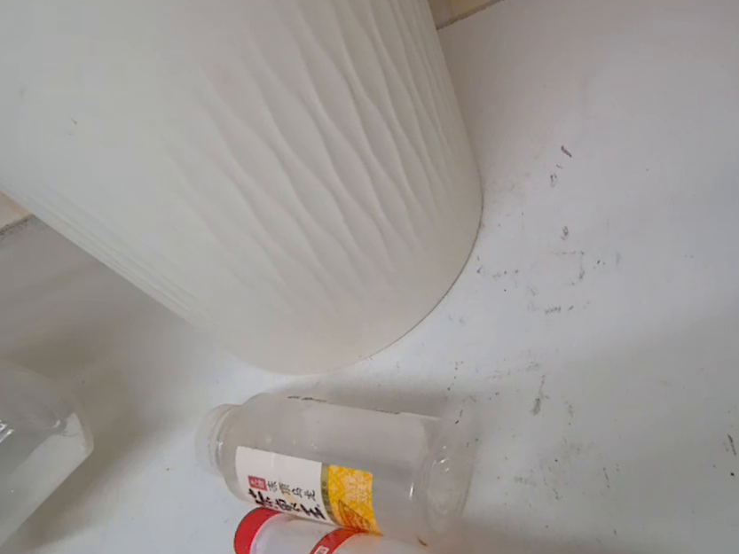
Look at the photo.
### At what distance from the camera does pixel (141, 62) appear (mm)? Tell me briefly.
About 228 millimetres.

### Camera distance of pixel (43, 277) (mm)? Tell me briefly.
Roughly 611 millimetres from the viewpoint.

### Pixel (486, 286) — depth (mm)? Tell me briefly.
Somewhere near 370 millimetres.

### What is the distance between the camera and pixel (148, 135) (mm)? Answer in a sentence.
It's about 246 millimetres away.

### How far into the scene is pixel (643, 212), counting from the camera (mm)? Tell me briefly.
Depth: 349 millimetres.

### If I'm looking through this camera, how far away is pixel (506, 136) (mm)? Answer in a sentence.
Pixel (506, 136) sits about 440 millimetres away.

